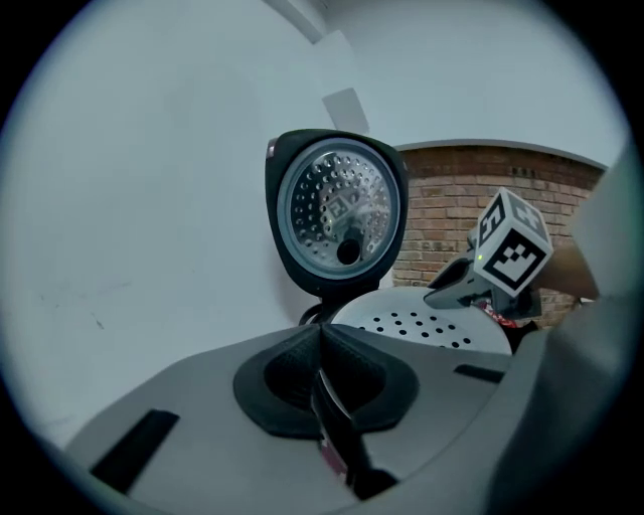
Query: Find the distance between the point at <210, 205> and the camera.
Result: 22.1 centimetres.
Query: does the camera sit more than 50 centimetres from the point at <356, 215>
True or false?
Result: False.
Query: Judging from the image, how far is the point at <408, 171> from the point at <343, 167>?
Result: 71.7 centimetres.
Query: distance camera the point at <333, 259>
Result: 25.8 centimetres.
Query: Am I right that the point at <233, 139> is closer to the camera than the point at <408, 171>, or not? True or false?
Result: True.
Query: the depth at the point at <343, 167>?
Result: 21.8 centimetres.
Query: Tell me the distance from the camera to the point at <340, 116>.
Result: 53.2 centimetres.
